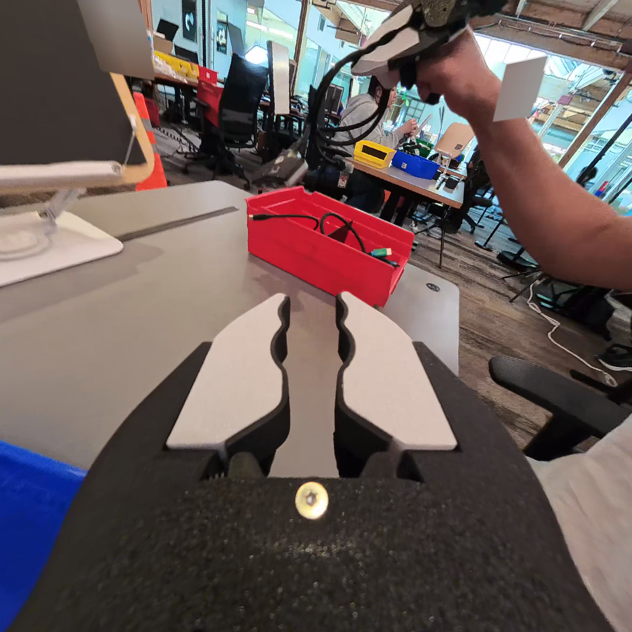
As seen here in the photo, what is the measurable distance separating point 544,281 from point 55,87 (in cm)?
391.6

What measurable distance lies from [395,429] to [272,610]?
0.040 metres

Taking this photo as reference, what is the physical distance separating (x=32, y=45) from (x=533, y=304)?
3195 mm

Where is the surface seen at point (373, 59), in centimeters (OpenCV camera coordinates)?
(7.7, -34.4, 35.6)

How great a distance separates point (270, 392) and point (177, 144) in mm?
4463

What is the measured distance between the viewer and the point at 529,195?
15.30 inches

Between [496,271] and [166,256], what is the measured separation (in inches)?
136.20

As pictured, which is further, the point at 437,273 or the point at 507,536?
the point at 437,273

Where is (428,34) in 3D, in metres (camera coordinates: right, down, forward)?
(0.138, -0.347, 0.326)

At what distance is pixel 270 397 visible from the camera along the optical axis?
0.073 metres

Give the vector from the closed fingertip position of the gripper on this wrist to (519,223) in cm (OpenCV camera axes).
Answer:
(31.6, -13.3, 26.7)

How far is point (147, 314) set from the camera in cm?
34.1

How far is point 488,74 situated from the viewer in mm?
355

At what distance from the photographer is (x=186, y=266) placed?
1.438 ft

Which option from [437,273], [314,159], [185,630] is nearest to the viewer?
[185,630]

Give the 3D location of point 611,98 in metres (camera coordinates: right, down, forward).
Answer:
(5.318, -3.916, 4.768)

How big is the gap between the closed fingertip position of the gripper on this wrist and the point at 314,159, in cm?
50.1

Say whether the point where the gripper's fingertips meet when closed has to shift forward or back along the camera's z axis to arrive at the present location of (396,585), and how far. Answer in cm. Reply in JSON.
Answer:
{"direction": "back", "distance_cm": 10.4}

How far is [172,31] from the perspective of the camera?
349.3cm

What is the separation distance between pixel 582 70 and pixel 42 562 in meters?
8.351

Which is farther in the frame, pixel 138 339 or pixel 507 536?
pixel 138 339

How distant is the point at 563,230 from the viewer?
0.372 metres

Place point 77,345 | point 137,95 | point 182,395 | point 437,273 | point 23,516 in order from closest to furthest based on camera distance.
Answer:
point 182,395 < point 23,516 < point 77,345 < point 137,95 < point 437,273

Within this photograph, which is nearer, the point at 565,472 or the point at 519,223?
the point at 565,472

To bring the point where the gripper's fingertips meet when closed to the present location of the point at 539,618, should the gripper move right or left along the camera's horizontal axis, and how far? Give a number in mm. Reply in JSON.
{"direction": "right", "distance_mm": 32}

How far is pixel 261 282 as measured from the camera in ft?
1.510

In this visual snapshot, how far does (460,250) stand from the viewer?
3.212 metres
